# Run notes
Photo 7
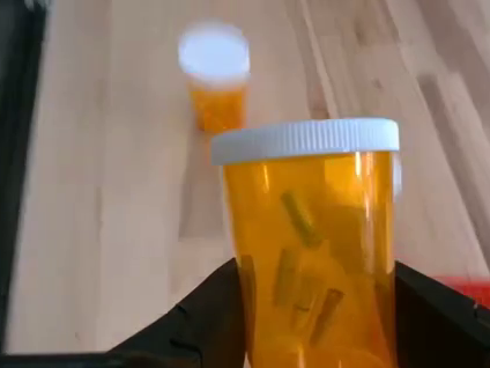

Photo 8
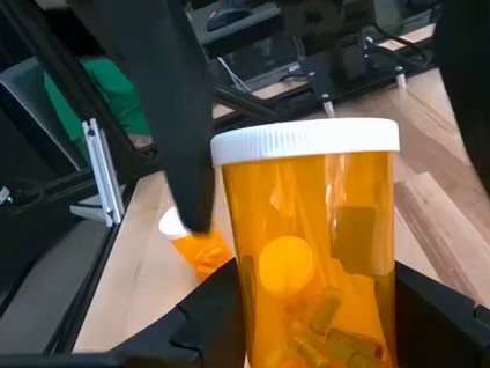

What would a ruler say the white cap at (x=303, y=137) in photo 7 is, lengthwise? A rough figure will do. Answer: 4 cm.
